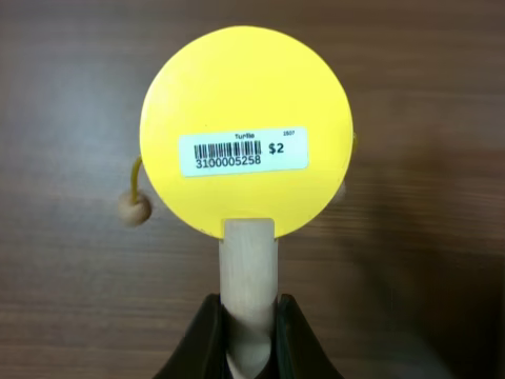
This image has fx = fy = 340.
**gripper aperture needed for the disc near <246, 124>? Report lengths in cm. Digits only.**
5.3

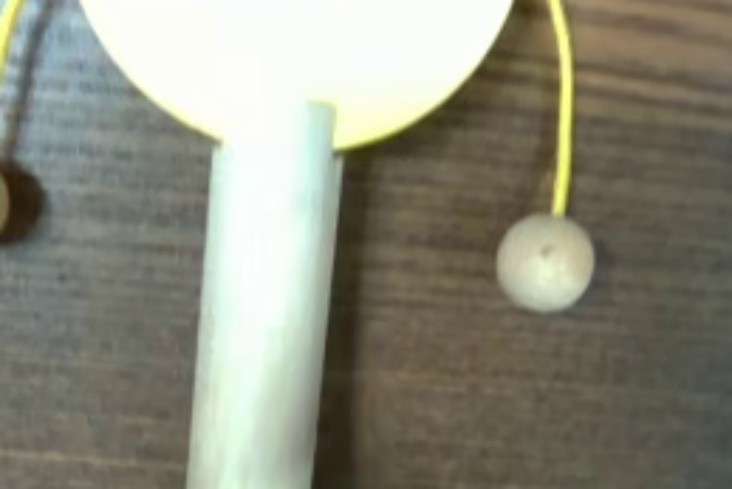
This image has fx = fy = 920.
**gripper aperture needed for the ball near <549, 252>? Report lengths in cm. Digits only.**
1.2

